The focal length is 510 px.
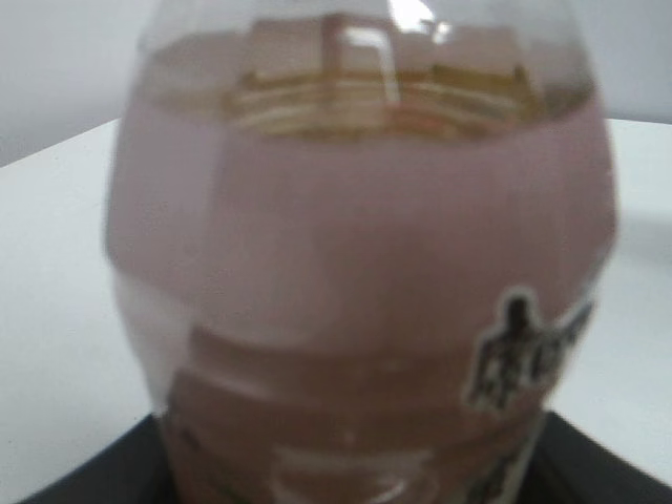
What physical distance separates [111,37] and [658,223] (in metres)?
0.511

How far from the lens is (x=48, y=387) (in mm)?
223

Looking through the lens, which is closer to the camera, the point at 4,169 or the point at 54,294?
the point at 54,294

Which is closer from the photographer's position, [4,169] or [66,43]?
[4,169]

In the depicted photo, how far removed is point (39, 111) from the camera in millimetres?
492

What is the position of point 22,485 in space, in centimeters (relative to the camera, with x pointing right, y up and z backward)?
(-11.4, -9.1, -18.8)

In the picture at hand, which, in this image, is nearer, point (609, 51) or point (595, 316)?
point (595, 316)

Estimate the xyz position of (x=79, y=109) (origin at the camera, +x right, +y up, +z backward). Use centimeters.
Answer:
(-25.4, 12.4, -51.4)

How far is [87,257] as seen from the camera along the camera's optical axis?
29.5cm

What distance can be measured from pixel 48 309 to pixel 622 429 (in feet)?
0.888

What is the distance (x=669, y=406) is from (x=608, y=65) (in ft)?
1.179

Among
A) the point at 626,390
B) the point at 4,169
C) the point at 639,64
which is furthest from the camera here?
the point at 639,64

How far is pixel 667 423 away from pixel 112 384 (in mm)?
239

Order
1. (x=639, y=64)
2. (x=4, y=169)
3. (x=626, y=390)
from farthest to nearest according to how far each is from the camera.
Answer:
(x=639, y=64) > (x=4, y=169) > (x=626, y=390)

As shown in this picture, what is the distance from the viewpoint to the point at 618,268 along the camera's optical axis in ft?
0.999

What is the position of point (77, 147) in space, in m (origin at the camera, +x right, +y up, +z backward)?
(-0.198, 0.067, -0.398)

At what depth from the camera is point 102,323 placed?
0.255 meters

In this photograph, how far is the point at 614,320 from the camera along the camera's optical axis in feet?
0.887

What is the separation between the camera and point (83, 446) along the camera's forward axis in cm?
20.1

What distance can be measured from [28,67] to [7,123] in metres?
0.056

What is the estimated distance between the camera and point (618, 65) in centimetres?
47.9

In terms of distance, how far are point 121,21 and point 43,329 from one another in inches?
14.96

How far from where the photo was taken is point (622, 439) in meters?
0.215
